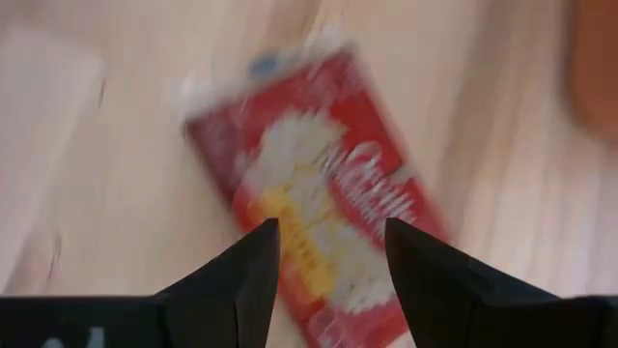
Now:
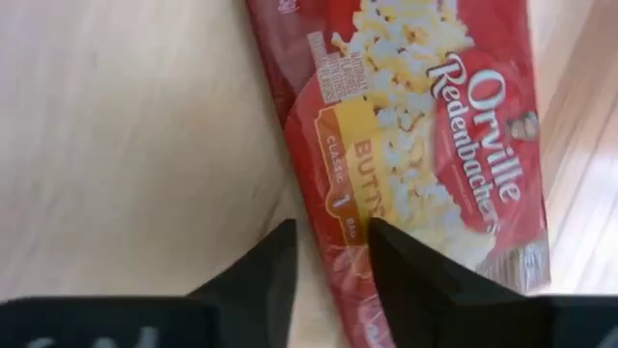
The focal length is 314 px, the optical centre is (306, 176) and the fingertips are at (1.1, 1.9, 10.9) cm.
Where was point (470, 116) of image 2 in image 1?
[356, 179]
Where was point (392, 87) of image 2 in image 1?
[294, 174]
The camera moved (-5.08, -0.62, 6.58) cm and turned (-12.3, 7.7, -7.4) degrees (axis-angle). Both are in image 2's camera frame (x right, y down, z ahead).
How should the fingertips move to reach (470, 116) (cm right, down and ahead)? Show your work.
In image 1: (356, 179)
Lens distortion: small
Without the rotation = (356, 179) rotated by (12.3, -7.7, 7.4) degrees = (317, 115)
Shift in x = 317 - 470 = -153 px
Pixels from centre = 317 - 306 = 11 px
Depth = (focal length * move right - pixels from centre * move ahead) / shift = (314 * (-5.08) - 11 * 6.58) / (-153) = (-1595.12 - 72.38) / (-153) = -1667.5 / (-153) = 10.9 cm
Right of the camera = (x - centre x) * depth / focal length = (470 - 306) * 10.9 / 314 = 5.7 cm
Down from the camera = (y - centre y) * depth / focal length = (116 - 176) * 10.9 / 314 = -2.1 cm
Offset = (right, down, depth) - fingertips = (5.7, -2.1, 10.9) - (1.1, 1.9, 10.9) = (4.6, -4.0, 0.0) cm
Would closing now pinch that exact spot? no
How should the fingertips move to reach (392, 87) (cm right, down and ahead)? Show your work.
In image 1: (294, 174)
Lens distortion: small
Without the rotation = (294, 174) rotated by (12.3, -7.7, 7.4) degrees = (255, 101)
Shift in x = 255 - 392 = -137 px
Pixels from centre = 255 - 306 = -51 px
Depth = (focal length * move right - pixels from centre * move ahead) / shift = (314 * (-5.08) - (-51) * 6.58) / (-137) = (-1595.12 - (-335.58)) / (-137) = -1259.54 / (-137) = 9.2 cm
Right of the camera = (x - centre x) * depth / focal length = (392 - 306) * 9.2 / 314 = 2.5 cm
Down from the camera = (y - centre y) * depth / focal length = (87 - 176) * 9.2 / 314 = -2.6 cm
Offset = (right, down, depth) - fingertips = (2.5, -2.6, 9.2) - (1.1, 1.9, 10.9) = (1.4, -4.5, -1.7) cm
Would closing now pinch that exact spot? no
